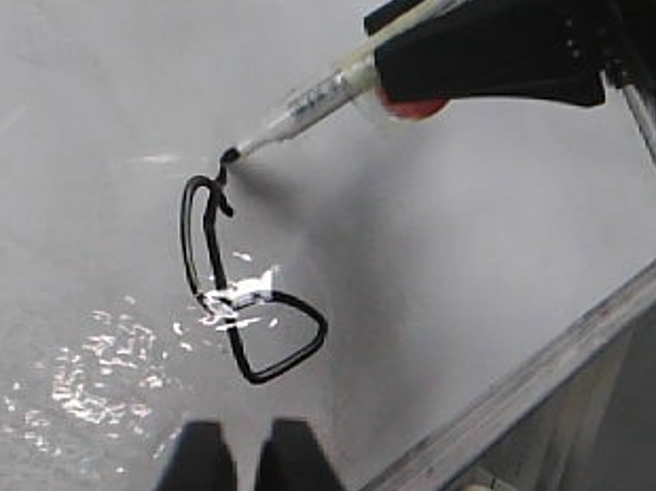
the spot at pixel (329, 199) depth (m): 0.426
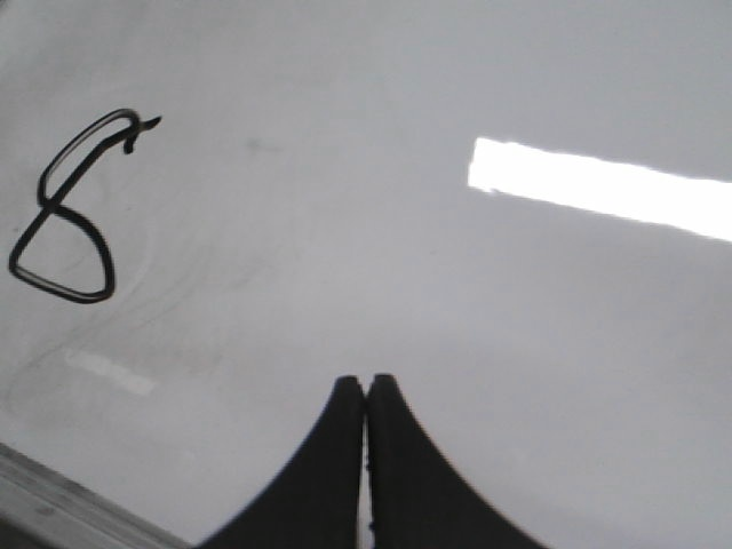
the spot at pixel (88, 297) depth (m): 0.211
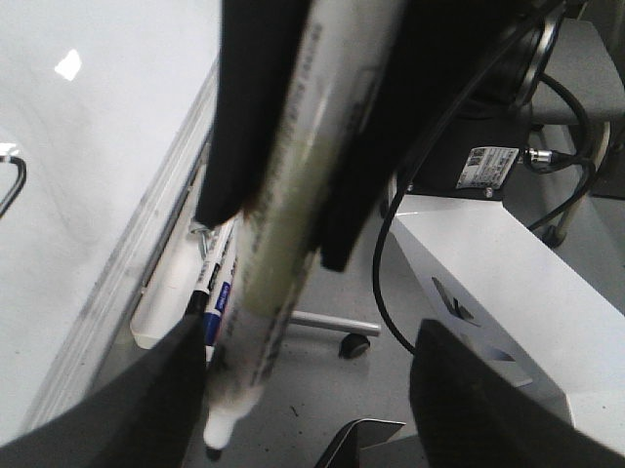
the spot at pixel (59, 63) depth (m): 0.263
